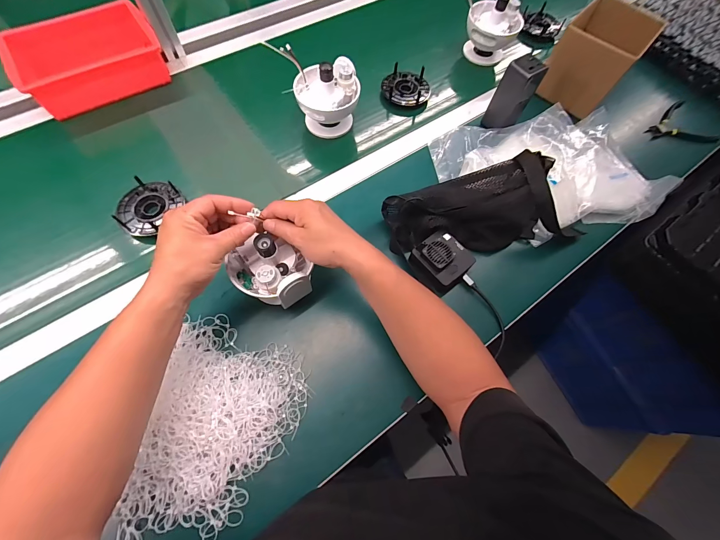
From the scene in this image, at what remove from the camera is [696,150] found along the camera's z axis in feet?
1.929

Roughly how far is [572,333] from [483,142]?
0.698 metres

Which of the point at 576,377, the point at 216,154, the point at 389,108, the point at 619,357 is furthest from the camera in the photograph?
the point at 576,377

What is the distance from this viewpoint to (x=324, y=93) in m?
0.553

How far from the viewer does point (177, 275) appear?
319mm

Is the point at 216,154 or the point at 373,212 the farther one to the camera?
the point at 216,154

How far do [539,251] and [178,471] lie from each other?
0.586 m

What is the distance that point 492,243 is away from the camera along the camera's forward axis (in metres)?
0.514

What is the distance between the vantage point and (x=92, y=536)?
0.266 metres

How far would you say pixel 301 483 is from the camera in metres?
0.388

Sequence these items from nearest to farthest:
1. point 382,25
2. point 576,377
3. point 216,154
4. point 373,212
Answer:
point 373,212 < point 216,154 < point 382,25 < point 576,377

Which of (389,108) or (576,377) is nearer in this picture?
(389,108)

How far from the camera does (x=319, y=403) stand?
0.422 meters

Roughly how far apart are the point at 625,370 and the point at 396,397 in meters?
0.805

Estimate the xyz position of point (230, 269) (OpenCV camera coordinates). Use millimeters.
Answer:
(-174, 0, 418)

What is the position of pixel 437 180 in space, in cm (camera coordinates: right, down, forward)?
(13.9, -16.2, 56.4)

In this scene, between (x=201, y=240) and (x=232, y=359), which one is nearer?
(x=201, y=240)

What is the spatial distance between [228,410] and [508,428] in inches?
12.42

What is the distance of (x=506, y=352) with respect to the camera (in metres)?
1.089

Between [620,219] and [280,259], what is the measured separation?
56.3 centimetres

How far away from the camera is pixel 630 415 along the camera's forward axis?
91.1 cm

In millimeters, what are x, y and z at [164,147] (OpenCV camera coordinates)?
(-373, -232, 594)

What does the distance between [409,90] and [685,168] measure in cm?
52.0
